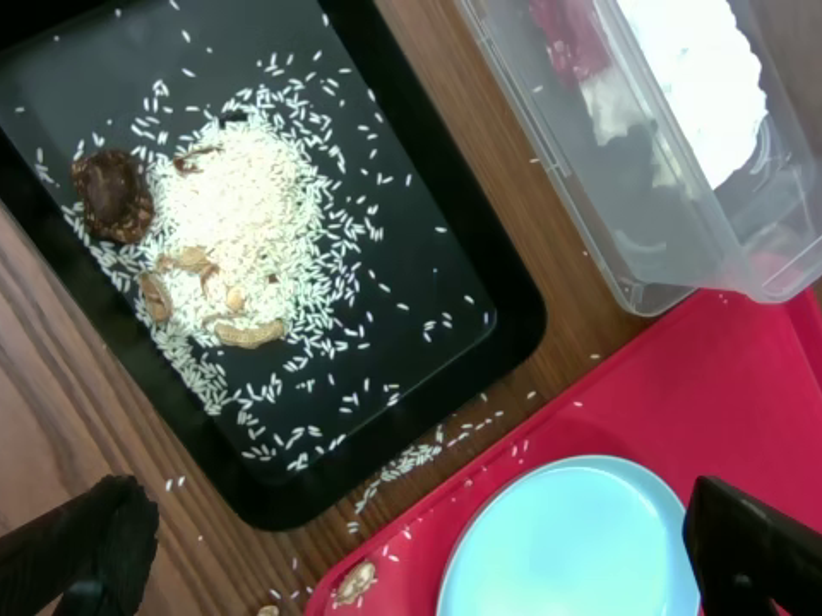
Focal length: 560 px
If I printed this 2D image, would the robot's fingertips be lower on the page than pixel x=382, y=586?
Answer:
No.
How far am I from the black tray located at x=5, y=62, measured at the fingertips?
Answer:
Right now, the black tray located at x=5, y=62 is 29.0 centimetres from the gripper tips.
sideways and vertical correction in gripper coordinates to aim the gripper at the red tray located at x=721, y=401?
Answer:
To center the red tray located at x=721, y=401 on the tool axis, the gripper moves 21.1 centimetres right and 15.6 centimetres down.
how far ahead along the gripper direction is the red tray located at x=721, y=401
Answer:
The forward distance from the fingertips along the gripper's pointing direction to the red tray located at x=721, y=401 is 24.9 centimetres.
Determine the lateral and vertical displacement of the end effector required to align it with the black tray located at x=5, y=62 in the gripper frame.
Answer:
To center the black tray located at x=5, y=62 on the tool axis, the gripper moves 19.2 centimetres left and 6.3 centimetres up.
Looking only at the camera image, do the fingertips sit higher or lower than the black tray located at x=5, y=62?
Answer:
In the camera image, the fingertips appear lower than the black tray located at x=5, y=62.
